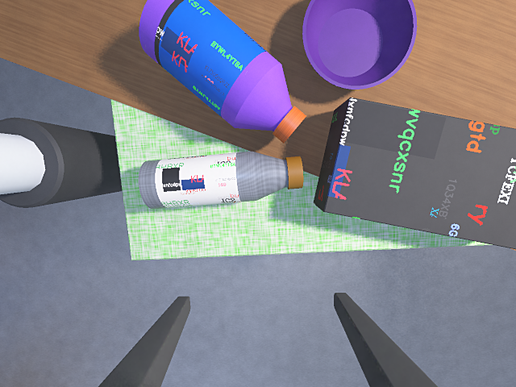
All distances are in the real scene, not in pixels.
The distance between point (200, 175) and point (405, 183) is 17.2 centimetres.
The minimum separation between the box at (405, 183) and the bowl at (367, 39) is 1.2 centimetres.
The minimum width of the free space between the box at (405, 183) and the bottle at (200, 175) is 1.9 centimetres.
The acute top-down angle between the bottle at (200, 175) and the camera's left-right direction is 5°.
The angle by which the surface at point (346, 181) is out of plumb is 90°.
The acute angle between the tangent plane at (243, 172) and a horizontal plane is 11°.
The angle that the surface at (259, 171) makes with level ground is 24°.
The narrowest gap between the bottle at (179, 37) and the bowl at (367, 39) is 2.4 centimetres.
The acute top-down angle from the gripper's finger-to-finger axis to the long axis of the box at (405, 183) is 12°.
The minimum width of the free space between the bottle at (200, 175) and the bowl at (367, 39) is 6.8 centimetres.
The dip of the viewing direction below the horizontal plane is 83°.
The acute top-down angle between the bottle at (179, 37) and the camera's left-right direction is 40°.
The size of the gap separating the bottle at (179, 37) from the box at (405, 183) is 3.0 centimetres.
